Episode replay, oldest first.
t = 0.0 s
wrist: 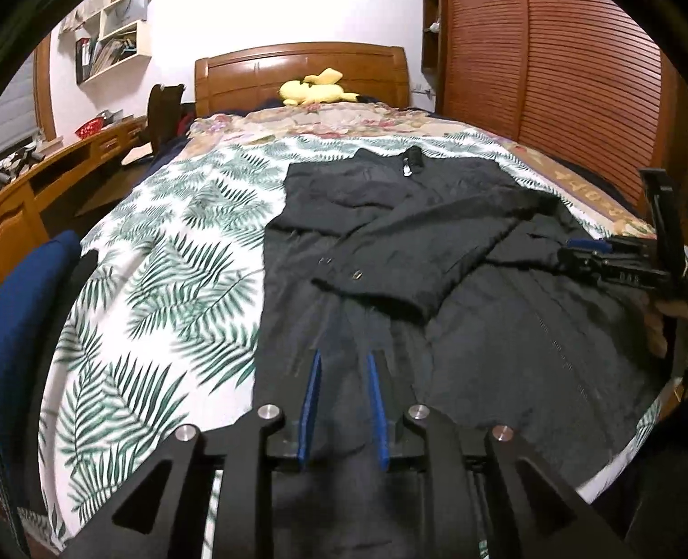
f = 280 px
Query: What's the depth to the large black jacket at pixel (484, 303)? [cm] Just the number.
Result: 22.9
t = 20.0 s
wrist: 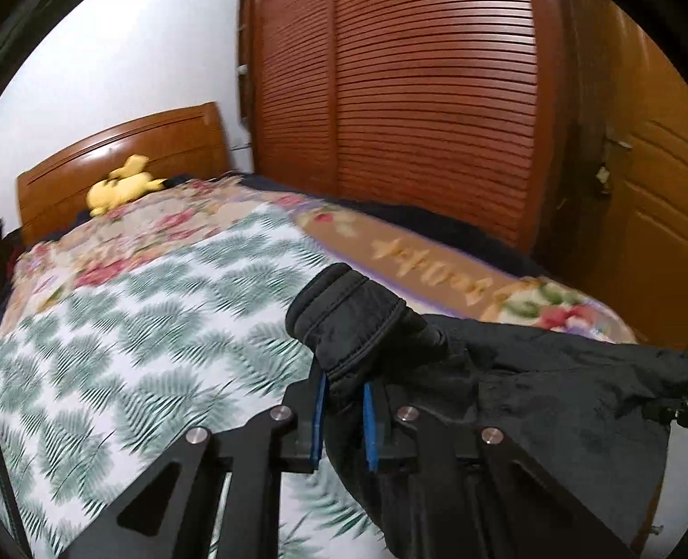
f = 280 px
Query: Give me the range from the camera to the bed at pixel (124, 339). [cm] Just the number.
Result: 38.3
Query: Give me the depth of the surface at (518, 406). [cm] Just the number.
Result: 16.0
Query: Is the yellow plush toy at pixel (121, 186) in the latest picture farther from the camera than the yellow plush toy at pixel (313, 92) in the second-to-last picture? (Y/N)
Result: N
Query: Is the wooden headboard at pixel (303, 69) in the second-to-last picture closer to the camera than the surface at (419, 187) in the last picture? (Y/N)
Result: N
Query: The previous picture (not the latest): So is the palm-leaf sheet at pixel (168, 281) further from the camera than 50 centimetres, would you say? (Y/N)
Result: N
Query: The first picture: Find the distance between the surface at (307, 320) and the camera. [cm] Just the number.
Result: 21.8
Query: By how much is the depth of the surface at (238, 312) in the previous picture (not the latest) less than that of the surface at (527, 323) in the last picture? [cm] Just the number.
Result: 9.6
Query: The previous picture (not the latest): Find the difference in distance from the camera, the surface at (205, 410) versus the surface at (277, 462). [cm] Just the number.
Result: 9.6
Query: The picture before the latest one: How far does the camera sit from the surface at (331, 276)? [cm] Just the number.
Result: 27.0
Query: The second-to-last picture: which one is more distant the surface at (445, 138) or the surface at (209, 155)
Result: surface at (445, 138)
